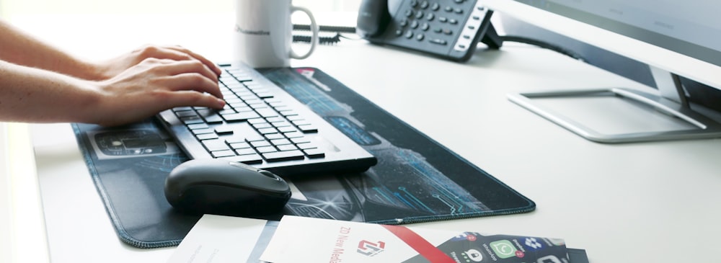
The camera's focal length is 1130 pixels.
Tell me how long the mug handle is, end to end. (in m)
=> Roughly 0.06 meters
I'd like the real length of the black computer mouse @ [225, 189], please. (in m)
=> Roughly 0.10 meters
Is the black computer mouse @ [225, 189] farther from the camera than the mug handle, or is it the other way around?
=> The mug handle
